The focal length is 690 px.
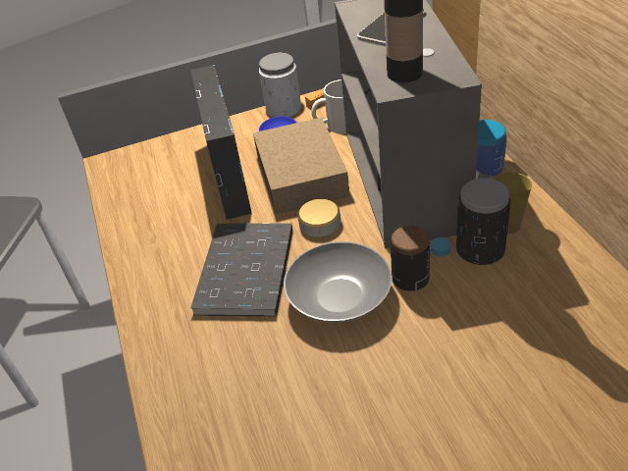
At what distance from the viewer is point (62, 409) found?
2.02m

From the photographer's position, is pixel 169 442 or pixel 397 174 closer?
pixel 169 442

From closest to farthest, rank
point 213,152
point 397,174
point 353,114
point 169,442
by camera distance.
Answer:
1. point 169,442
2. point 397,174
3. point 213,152
4. point 353,114

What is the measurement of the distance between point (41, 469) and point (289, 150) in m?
1.14

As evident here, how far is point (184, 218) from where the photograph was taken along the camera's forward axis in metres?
1.46

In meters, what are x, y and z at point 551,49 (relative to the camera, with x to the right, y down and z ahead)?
(0.543, -0.424, 1.571)

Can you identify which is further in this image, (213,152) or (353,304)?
(213,152)

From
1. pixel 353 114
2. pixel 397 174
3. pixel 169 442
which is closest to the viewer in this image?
pixel 169 442

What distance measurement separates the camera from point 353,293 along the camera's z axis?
4.079ft

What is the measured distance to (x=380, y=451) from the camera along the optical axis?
1015 mm

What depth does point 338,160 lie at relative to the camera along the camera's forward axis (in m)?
1.44

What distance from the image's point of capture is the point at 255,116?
171.9 centimetres

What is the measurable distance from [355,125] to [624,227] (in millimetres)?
641

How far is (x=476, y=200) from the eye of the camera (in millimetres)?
1186

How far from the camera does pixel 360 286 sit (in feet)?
4.12

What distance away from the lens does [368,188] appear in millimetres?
1452

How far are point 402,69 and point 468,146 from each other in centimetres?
18.3

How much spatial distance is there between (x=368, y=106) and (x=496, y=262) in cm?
40.4

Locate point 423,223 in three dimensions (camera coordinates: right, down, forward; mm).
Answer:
(206, -23, 1297)

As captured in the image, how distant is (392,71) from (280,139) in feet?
1.41

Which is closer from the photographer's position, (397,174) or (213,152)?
(397,174)

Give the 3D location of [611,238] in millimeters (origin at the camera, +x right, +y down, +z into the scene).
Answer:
(685, 8, 1583)

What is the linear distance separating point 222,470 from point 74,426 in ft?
3.66
